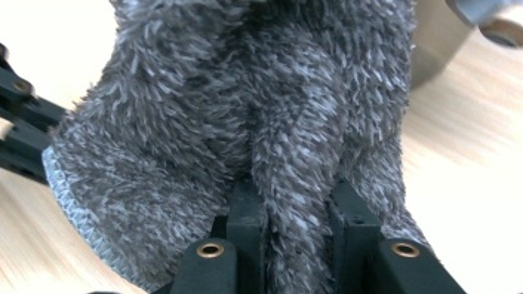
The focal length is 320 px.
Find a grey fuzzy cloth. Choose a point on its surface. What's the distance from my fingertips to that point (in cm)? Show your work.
Where the fingertips would meet: at (287, 196), depth ≈ 11.2 cm
Grey fuzzy cloth: at (249, 86), depth ≈ 9.2 cm
Forward = object depth - fingertip depth = 9.2 - 11.2 = -2.0 cm
Right of the fingertips ≈ -1.2 cm
Down from the fingertips ≈ -3.2 cm
Total distance = √(forward² + right² + down²) = √((-2.0)² + (-1.2)² + (-3.2)²) = 4.0 cm
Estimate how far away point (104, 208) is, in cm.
9.4
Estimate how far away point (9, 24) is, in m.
0.302
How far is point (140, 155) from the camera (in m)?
0.099
